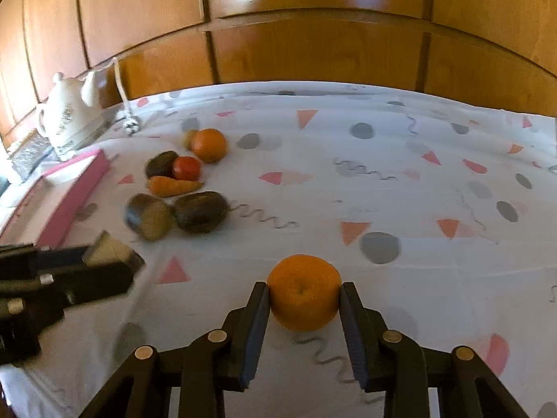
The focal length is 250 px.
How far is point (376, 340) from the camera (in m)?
0.077
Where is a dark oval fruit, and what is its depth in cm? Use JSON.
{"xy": [197, 212], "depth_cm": 17.5}
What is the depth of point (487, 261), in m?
0.160
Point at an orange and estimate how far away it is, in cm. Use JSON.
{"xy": [303, 284], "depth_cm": 11.8}
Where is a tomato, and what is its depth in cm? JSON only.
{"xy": [186, 168], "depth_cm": 23.0}
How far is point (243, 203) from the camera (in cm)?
21.4
